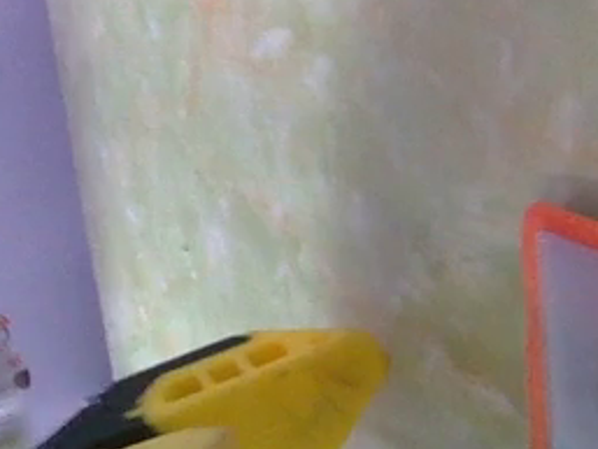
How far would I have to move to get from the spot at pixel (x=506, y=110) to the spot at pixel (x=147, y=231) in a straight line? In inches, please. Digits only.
11.5
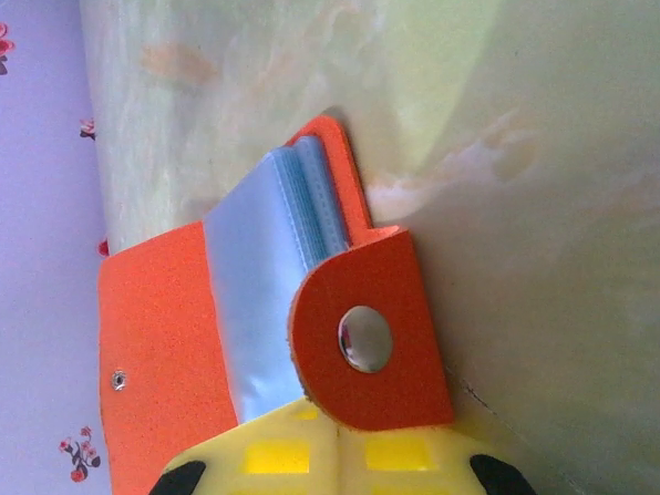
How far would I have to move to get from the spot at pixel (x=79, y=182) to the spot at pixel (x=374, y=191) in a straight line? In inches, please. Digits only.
25.4
